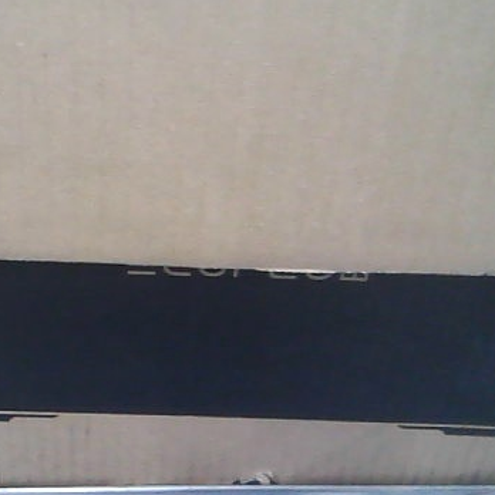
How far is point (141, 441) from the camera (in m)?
0.282
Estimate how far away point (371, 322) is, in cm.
25.3
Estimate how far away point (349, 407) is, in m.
0.274
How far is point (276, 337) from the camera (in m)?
0.255
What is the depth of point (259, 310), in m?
0.250
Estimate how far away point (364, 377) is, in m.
0.267
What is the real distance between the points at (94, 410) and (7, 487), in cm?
5.5
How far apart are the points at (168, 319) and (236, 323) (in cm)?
2.5
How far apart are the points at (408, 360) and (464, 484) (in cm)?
7.0
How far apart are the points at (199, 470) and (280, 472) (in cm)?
3.4
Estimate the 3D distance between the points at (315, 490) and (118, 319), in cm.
11.5
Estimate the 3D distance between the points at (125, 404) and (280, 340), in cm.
6.5
